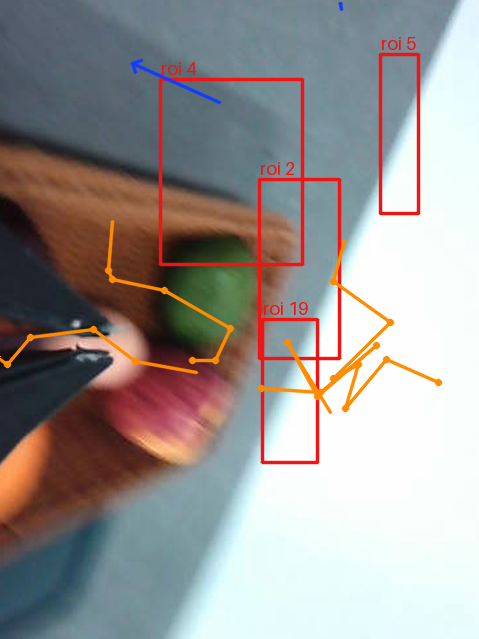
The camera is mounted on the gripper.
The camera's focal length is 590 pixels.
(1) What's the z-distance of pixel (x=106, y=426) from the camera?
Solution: 0.398 metres
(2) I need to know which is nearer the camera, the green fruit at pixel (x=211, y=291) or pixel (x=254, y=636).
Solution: the green fruit at pixel (x=211, y=291)
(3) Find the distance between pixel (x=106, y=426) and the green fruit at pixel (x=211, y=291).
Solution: 0.119 metres
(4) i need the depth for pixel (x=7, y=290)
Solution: 0.085 metres
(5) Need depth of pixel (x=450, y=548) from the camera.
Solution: 0.700 metres
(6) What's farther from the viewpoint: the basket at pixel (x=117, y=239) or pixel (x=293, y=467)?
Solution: pixel (x=293, y=467)
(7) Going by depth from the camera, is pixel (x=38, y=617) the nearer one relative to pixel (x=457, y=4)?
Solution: yes
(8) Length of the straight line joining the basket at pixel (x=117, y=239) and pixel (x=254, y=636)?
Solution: 0.717 metres
